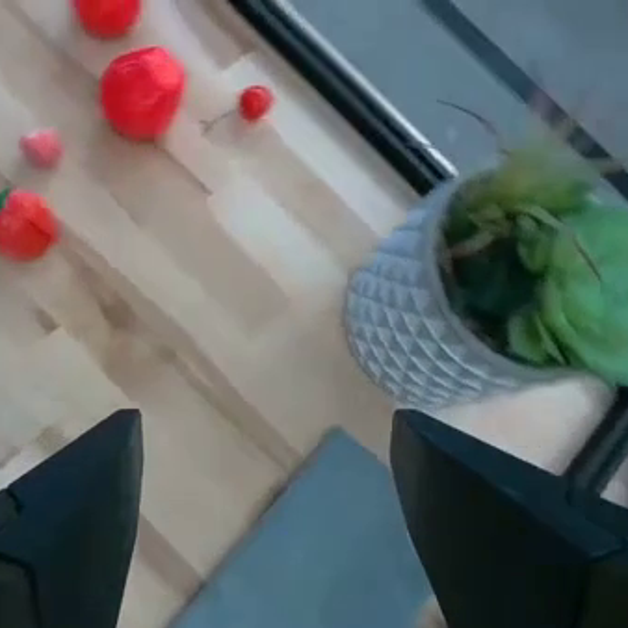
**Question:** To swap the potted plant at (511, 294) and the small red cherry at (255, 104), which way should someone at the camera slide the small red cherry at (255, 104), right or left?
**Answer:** Right

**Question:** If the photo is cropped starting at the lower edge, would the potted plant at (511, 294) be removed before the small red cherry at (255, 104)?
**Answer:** Yes

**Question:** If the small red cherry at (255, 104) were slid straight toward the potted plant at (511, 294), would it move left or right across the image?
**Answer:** Right

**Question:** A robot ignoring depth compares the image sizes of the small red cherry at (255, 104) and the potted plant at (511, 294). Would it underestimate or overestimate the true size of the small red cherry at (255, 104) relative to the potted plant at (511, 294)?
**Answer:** Underestimate

